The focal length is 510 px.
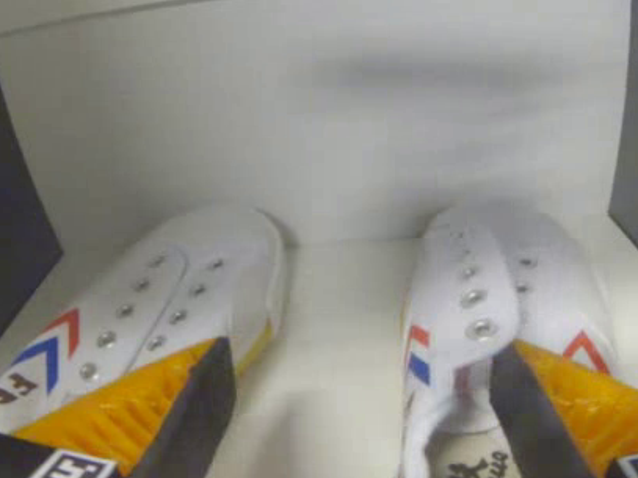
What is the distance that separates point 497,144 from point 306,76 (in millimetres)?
103

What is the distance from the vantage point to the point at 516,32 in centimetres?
20.5

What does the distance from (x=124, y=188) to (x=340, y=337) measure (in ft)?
0.50

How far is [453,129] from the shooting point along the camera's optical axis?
23.9 centimetres

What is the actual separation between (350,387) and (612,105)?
20.1cm

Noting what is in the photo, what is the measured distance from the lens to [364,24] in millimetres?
209

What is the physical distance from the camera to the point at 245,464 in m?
0.17

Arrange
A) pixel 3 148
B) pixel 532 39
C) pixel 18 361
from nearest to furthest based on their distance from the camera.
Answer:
pixel 18 361 → pixel 532 39 → pixel 3 148

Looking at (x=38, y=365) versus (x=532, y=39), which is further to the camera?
(x=532, y=39)

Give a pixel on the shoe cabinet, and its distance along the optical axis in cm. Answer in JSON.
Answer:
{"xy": [315, 126], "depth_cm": 24.3}

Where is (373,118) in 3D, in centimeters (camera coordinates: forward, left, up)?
(23.9, -2.6, 6.6)

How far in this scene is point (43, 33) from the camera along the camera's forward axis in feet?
0.72

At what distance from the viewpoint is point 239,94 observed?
236 mm

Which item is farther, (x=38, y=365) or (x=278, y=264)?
(x=278, y=264)

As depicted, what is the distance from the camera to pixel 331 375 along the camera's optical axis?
19.9 centimetres

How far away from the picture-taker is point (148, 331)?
18.7 cm

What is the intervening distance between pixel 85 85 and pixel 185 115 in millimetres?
59

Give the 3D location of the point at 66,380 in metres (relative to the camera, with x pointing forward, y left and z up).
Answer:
(0.163, 0.090, -0.062)
